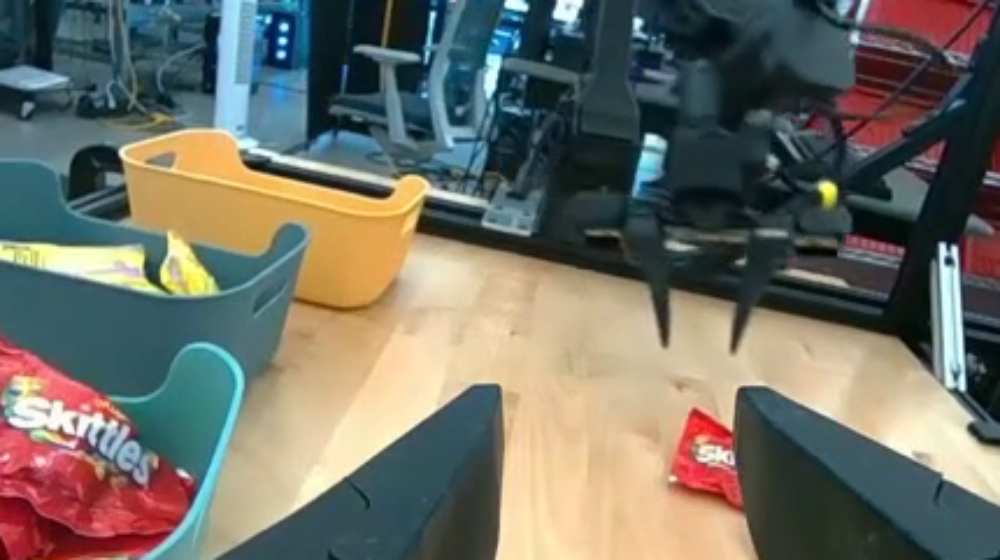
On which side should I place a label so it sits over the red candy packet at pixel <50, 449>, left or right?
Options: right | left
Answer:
left
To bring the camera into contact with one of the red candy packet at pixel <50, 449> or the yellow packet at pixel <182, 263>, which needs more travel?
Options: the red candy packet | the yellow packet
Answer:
the yellow packet
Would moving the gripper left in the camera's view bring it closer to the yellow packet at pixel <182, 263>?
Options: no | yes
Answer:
yes
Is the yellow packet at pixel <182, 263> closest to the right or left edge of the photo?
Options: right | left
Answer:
left
